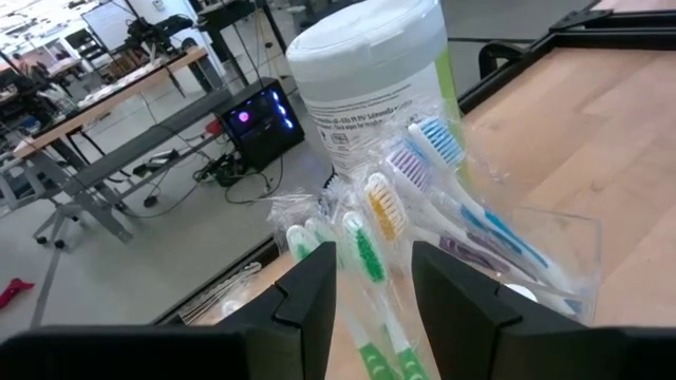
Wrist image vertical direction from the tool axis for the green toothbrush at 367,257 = down
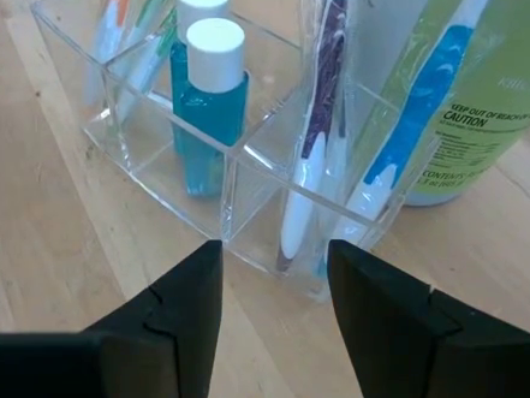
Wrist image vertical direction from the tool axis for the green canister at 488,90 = up
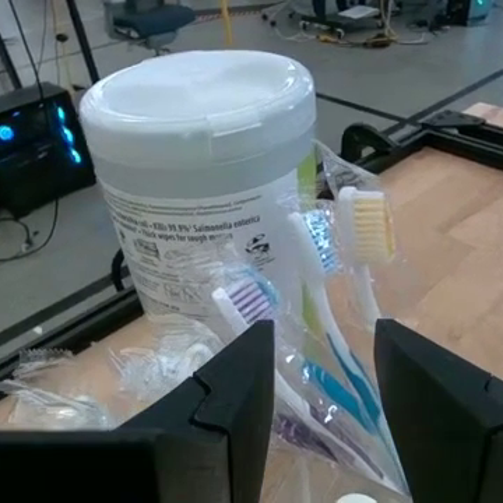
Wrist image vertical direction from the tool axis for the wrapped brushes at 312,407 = down
